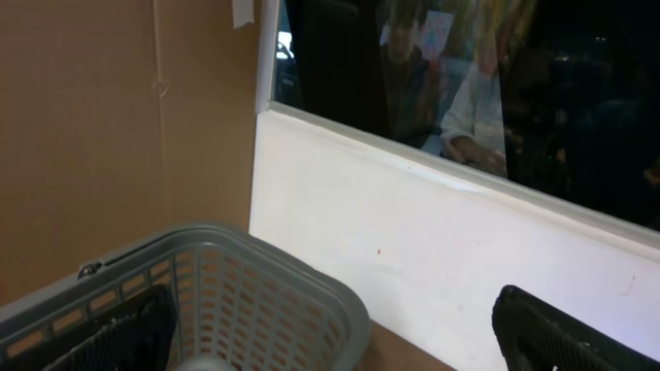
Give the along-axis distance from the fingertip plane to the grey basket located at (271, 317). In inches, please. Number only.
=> 10.4
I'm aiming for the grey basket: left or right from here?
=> left
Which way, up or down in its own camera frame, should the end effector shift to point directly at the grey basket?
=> down
